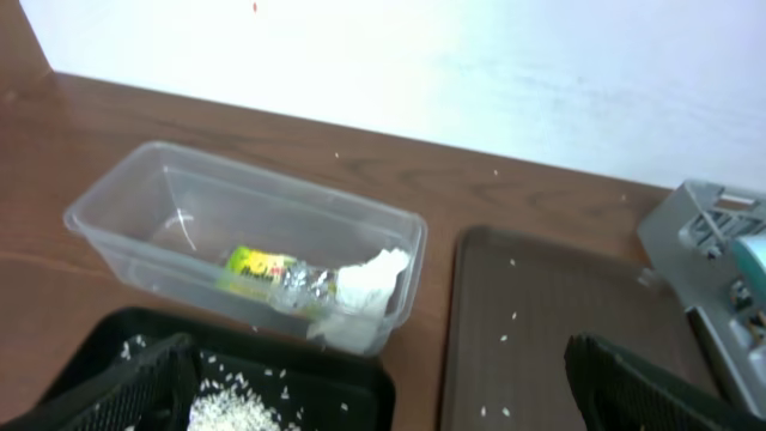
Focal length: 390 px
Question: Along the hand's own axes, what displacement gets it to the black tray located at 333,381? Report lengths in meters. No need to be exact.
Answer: 0.05 m to the left, 0.24 m down and 0.20 m forward, gripper frame.

